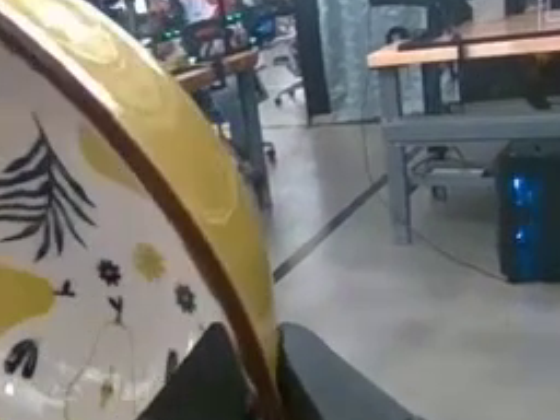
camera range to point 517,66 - 305 centimeters
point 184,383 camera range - 8 centimeters
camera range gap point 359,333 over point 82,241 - 239 centimeters
